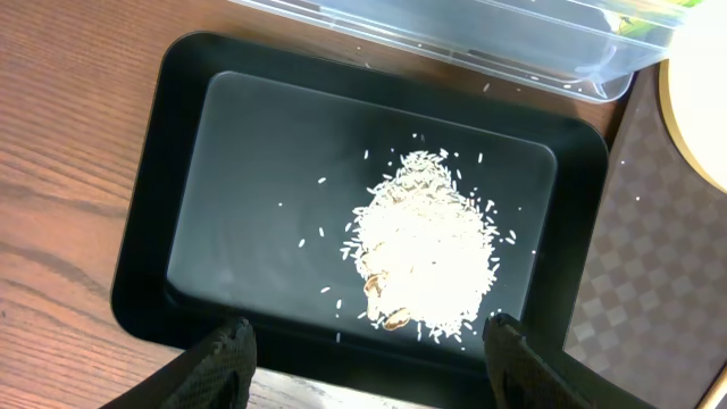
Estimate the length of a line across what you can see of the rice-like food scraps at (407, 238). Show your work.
Actual span ≈ 11.8 cm
Endpoints: (371, 188), (470, 325)
Span in the image = √((470 - 371)² + (325 - 188)²) = 169 px
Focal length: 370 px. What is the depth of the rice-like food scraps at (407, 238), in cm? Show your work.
Distance = focal length × actual span / span in the image = 370 × 11.8 / 169 = 25.8 cm
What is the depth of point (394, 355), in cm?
25.6
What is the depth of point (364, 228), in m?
0.25
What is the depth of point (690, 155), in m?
0.25
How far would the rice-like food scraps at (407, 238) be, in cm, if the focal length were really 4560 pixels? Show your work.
Distance = focal length × actual span / span in the image = 4560 × 11.8 / 169 = 318.4 cm
